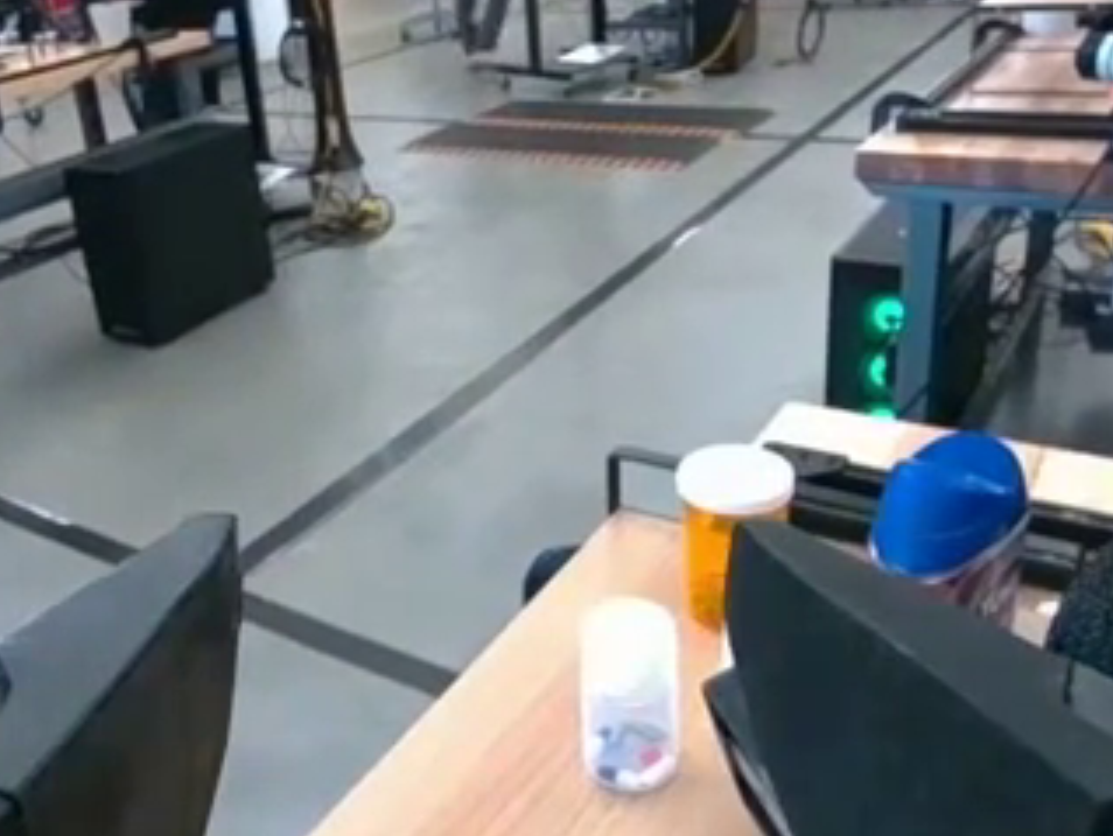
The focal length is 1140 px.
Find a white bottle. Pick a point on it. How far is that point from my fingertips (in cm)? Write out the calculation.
Where the fingertips would meet: at (507, 574), depth: about 11.0 cm
White bottle: at (631, 648), depth: about 38.1 cm
Forward = object depth - fingertip depth = 38.1 - 11.0 = 27.1 cm
Right of the fingertips: about 6.7 cm
Down from the fingertips: about 7.2 cm
Distance = sqrt(forward^2 + right^2 + down^2) = sqrt(27.1^2 + 6.7^2 + 7.2^2) = 28.8 cm
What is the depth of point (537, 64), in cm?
582.5
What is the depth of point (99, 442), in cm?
301.7
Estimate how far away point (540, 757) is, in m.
0.416
